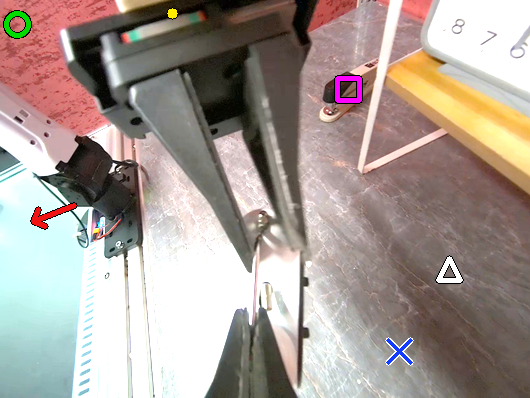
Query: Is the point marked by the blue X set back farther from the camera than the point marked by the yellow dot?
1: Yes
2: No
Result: 1
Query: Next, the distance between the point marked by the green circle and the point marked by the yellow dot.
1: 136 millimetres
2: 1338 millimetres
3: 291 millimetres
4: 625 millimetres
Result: 4
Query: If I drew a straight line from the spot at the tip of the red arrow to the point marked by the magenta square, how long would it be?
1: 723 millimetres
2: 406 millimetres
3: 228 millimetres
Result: 1
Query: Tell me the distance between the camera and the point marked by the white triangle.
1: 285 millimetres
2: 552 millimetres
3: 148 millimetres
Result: 1
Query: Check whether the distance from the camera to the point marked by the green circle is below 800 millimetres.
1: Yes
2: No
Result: 1
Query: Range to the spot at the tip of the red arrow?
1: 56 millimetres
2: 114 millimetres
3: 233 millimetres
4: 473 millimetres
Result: 4
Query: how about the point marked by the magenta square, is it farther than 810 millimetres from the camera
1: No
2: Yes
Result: 1
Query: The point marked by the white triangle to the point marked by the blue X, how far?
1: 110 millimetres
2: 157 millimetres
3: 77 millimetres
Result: 1
